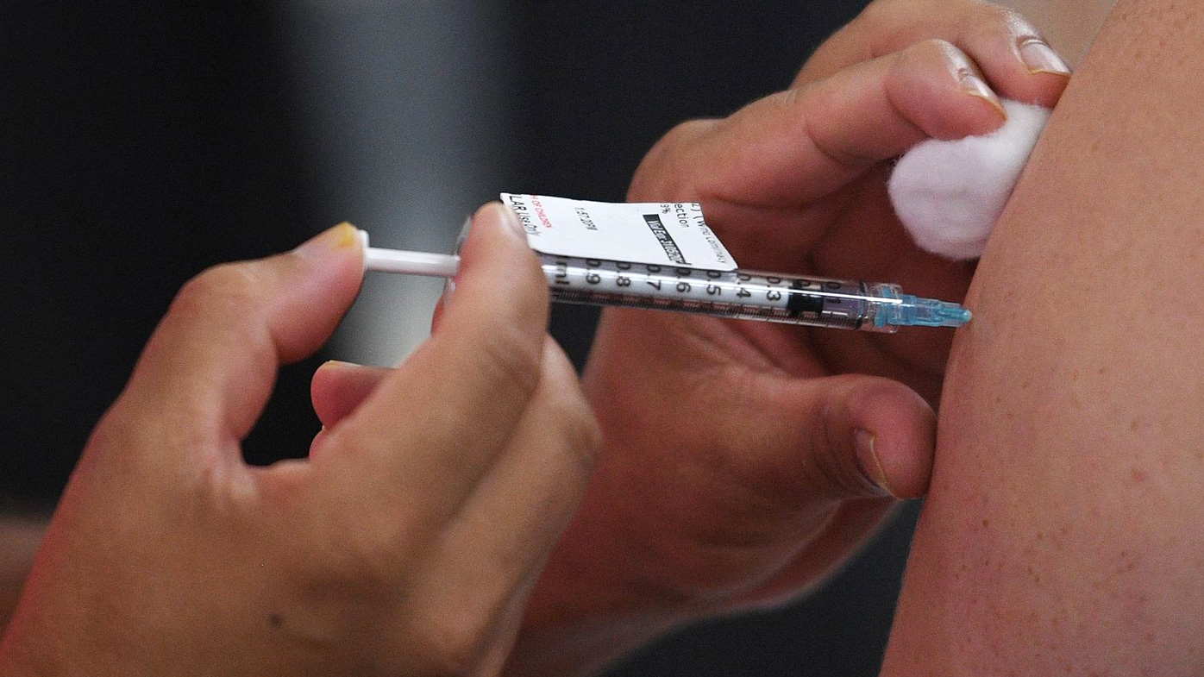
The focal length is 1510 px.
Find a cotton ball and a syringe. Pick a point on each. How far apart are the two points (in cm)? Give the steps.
Cotton ball: at (963, 184), depth ≈ 28.6 cm
Syringe: at (711, 291), depth ≈ 28.4 cm
Offset in the image plane ≈ 5.2 cm
Depth offset = 28.6 - 28.4 = 0.2 cm
Distance = √(offset in the image plane² + depth offset²) = √(5.2² + 0.2²) = 5.2 cm
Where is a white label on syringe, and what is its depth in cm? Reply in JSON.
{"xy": [620, 231], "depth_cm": 27.7}
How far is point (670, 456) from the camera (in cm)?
36.6
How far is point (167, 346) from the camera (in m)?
0.24
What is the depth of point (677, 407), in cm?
35.9
